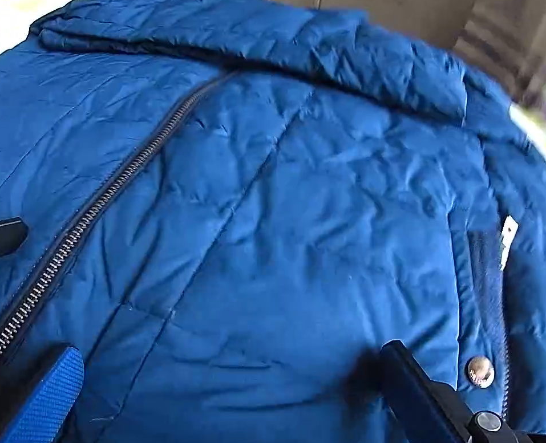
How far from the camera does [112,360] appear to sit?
97 mm

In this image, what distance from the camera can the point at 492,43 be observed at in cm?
66.4

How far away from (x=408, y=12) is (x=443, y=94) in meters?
1.008

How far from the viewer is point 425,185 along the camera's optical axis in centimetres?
17.5

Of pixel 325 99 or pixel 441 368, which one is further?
pixel 325 99

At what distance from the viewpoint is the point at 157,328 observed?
4.17 inches

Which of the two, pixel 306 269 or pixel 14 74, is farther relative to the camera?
pixel 14 74

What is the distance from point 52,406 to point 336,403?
0.085 metres

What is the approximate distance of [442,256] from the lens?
14.5 centimetres

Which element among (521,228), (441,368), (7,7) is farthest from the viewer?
(7,7)

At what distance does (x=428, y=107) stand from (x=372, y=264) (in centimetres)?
14.0

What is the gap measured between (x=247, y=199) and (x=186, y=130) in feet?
0.196

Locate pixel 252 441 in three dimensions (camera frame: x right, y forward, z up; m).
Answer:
(-0.004, 0.087, -0.064)

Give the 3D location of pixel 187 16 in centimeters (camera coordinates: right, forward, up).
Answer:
(-6.9, 26.3, 18.1)

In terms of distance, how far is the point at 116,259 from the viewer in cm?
12.0

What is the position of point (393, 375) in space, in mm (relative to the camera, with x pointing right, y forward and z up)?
(38, 96, -46)

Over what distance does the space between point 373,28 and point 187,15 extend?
0.543 ft

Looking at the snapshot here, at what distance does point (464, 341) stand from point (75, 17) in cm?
38.8

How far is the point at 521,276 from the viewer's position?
0.147 meters

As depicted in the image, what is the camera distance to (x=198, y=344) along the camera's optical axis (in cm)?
10.5

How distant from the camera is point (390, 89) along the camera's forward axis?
21.7 centimetres

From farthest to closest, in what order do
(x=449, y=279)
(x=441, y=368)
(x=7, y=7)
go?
(x=7, y=7), (x=449, y=279), (x=441, y=368)

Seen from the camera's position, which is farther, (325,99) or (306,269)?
(325,99)
